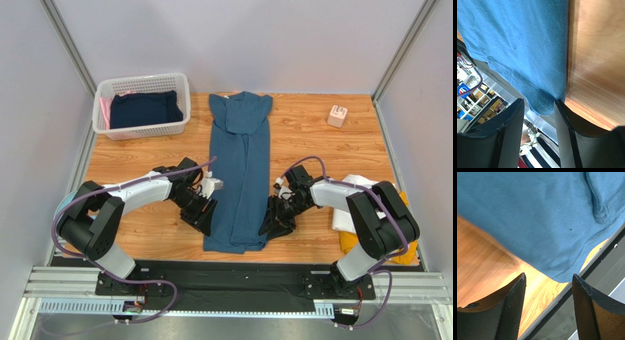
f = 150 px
Is the teal t-shirt at (538, 217) at a distance of less than 6 in from the tips of the gripper fingers?
Options: Yes | No
-> Yes
